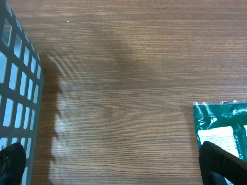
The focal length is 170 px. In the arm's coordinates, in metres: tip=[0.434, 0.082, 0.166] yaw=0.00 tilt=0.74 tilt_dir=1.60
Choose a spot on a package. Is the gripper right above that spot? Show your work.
Package: at (235, 129)
Spot straight below the gripper: (114, 146)
Gap right in the picture ≈ 0.194 m
Gap up in the picture ≈ 0.027 m
Picture right, in the arm's axes = (cos(yaw), sin(yaw)) = (cos(0.00), sin(0.00)) = (1.000, 0.000)
Picture up, in the arm's axes = (-sin(yaw), cos(yaw)) = (0.000, 1.000)
Move = gap right × picture right + gap up × picture up = 0.194 × (1.000, 0.000) + 0.027 × (0.000, 1.000) = (0.194, 0.027) m
Goal = tip + move = (0.434, 0.082) + (0.194, 0.027) = (0.628, 0.109) m
Distance to move = √(0.194² + 0.027²) = 0.196 m
Lined up (within 0.02 m)? 0.196 ≥ 0.02, so no
